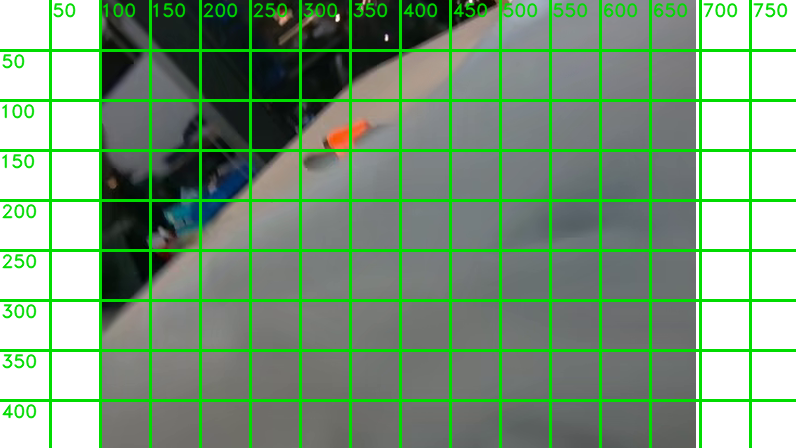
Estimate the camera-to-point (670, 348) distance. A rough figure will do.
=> 11 cm
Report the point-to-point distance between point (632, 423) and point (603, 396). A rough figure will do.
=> 1 cm
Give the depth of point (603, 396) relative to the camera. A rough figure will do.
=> 11 cm
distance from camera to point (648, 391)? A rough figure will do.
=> 10 cm
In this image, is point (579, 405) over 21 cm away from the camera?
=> no
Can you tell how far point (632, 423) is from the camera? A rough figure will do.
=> 10 cm
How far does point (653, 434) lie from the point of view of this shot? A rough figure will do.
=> 10 cm
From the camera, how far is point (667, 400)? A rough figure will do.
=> 10 cm
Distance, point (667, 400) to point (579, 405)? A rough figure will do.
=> 2 cm
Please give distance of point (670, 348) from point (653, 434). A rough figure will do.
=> 2 cm
